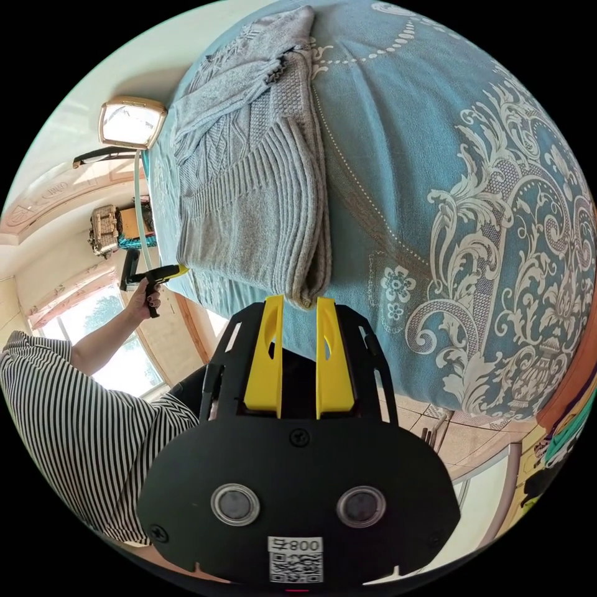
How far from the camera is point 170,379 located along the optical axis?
3514 mm

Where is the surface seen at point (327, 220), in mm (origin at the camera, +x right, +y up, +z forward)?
(36, 112, 217)

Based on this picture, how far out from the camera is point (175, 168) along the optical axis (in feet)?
1.53

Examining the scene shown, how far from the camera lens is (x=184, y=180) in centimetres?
41.9

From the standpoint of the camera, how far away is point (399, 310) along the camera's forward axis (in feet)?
0.66

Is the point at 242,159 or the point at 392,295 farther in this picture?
the point at 242,159

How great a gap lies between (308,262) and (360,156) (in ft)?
0.52

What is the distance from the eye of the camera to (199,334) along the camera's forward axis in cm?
387.4

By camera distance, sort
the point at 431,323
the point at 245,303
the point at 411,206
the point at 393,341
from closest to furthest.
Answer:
the point at 411,206, the point at 431,323, the point at 393,341, the point at 245,303

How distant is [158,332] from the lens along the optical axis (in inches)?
124.52

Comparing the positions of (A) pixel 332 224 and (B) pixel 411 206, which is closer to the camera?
(B) pixel 411 206

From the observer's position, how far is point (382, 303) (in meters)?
0.22

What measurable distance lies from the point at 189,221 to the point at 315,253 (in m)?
0.49

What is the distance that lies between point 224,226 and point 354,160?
29.9cm

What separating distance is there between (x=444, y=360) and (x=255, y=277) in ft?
1.08

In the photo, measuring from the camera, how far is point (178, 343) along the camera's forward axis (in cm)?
362.1

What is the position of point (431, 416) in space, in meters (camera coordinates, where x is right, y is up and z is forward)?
(0.943, -0.812, 0.869)

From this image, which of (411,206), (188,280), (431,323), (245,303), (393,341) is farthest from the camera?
(188,280)

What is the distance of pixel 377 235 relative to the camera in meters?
0.19

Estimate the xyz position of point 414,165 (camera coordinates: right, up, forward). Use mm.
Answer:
(126, 153, 130)

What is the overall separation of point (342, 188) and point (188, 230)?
20.54 inches

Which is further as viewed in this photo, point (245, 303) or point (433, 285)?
point (245, 303)

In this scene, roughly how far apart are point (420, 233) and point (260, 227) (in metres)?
0.24
